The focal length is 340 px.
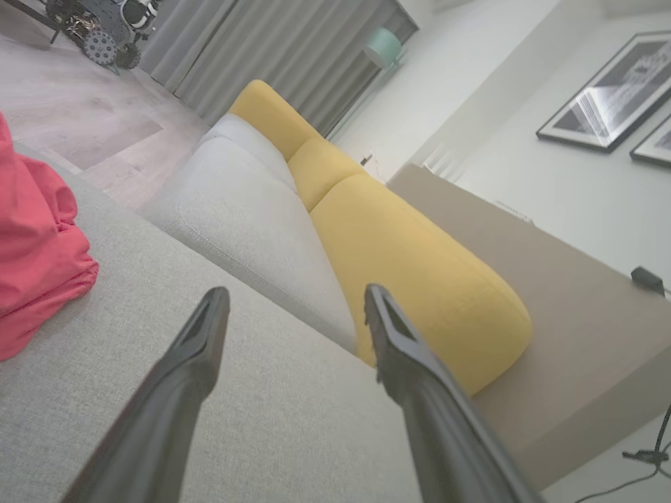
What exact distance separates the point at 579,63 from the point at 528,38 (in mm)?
303

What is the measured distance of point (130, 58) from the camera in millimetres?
2516

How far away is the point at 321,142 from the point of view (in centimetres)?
254.0

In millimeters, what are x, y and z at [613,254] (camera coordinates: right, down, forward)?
(932, 12, 1234)

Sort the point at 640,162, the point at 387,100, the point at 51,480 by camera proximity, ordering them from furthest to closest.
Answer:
the point at 387,100 → the point at 640,162 → the point at 51,480

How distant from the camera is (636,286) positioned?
2.899ft

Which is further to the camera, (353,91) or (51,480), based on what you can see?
(353,91)

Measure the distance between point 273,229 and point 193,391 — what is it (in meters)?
0.846

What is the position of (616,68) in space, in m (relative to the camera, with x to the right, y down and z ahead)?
(1.294, -0.844, 1.696)

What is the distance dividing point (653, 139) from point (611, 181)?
0.654ft

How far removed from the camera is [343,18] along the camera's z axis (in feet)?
11.132

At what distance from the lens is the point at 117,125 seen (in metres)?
1.652

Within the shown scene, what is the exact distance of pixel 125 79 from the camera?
238.8 centimetres

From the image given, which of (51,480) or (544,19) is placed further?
(544,19)

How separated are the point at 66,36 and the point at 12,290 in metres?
2.950

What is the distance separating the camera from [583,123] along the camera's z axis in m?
1.641

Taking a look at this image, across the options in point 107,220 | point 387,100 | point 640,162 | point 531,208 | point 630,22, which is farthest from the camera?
point 387,100

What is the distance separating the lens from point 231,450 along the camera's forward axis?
27.3 cm

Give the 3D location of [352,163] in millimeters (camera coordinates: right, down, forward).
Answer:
(93, -498, 1981)

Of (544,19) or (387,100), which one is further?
(387,100)

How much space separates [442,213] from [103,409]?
1539 millimetres

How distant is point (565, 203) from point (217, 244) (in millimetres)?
1440

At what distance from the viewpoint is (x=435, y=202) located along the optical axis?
1.670m
